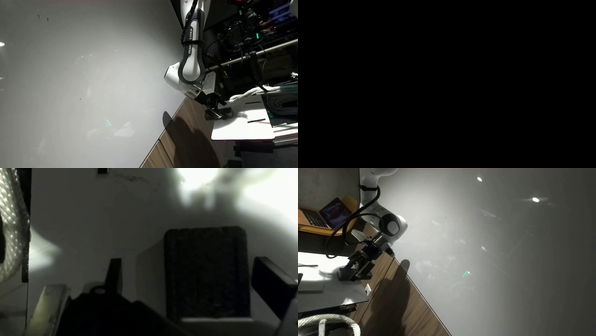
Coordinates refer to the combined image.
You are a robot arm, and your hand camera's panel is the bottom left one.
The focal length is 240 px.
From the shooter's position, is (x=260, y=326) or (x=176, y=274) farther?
(x=176, y=274)

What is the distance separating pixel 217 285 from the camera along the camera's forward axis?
147 millimetres

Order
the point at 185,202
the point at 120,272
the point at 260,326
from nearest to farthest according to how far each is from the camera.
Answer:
the point at 260,326, the point at 120,272, the point at 185,202

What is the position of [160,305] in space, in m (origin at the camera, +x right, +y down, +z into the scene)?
(0.009, 0.039, 0.180)

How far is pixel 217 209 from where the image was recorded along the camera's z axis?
6.96 inches

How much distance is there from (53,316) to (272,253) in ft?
0.47

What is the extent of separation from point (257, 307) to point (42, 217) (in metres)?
0.19

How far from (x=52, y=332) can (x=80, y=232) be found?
0.13 m

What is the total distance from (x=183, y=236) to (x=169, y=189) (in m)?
0.05

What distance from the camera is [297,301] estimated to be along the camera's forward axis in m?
0.10

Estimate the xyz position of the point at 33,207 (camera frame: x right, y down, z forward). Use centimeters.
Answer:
(-10.6, -4.1, 21.7)

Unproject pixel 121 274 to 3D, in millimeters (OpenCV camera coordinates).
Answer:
(-16, 13, 139)

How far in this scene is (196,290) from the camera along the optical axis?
149 millimetres

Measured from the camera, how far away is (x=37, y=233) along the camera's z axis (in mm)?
214

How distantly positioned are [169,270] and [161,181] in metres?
0.08

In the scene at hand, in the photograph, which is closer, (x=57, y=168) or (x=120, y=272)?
(x=120, y=272)

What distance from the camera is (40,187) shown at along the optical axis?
0.712 feet

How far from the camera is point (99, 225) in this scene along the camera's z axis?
199 millimetres

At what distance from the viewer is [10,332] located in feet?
3.93

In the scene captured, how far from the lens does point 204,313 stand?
0.15 meters

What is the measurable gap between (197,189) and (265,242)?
61 mm

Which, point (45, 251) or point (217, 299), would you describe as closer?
point (217, 299)

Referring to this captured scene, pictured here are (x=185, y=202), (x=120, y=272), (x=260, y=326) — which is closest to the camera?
(x=260, y=326)
